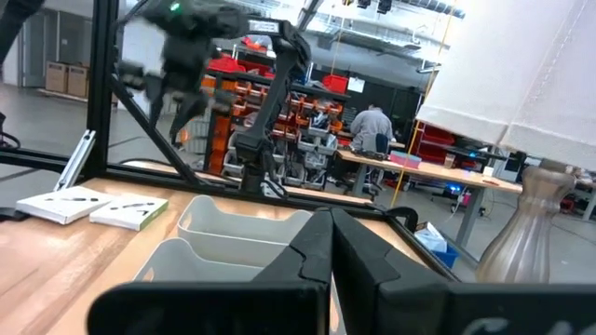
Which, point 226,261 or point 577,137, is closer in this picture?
point 577,137

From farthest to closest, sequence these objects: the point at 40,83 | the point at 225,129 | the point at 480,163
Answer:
the point at 40,83
the point at 480,163
the point at 225,129

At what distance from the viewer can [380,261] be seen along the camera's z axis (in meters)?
0.07

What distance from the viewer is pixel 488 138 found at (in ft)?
0.68

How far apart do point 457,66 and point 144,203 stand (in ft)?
1.80

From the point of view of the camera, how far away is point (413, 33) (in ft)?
15.27

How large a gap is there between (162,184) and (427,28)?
5091 mm

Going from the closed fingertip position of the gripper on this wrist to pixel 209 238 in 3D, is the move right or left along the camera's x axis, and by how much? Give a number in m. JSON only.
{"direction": "left", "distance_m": 0.121}

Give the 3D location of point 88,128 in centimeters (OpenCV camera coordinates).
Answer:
(-46.4, -8.9, 65.6)

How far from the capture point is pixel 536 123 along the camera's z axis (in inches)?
7.46

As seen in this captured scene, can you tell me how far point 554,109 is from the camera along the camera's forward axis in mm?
187

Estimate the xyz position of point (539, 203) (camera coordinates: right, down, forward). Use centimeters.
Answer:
(22.7, 3.2, 28.0)

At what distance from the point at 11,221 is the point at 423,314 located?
60.7 cm

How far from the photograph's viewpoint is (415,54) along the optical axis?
4.71m

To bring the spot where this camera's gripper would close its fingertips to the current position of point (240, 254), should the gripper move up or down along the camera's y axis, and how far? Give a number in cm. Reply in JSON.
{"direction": "down", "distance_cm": 9.0}

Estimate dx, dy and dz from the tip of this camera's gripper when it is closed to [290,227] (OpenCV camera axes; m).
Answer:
(-0.026, 0.082, 0.410)

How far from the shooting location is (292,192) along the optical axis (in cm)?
83.2

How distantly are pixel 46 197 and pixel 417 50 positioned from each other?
514.9 cm

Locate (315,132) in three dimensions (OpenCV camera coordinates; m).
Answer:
(0.128, -0.288, 2.373)

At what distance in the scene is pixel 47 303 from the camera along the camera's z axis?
316mm

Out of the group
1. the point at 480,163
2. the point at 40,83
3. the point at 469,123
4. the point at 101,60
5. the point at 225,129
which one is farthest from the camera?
the point at 40,83

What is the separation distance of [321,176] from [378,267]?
2490mm

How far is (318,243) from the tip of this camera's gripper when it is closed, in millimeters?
34

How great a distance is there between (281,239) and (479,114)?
1.246 ft

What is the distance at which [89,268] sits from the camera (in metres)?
0.38

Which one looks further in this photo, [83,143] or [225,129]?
[225,129]

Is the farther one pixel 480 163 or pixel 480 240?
pixel 480 163
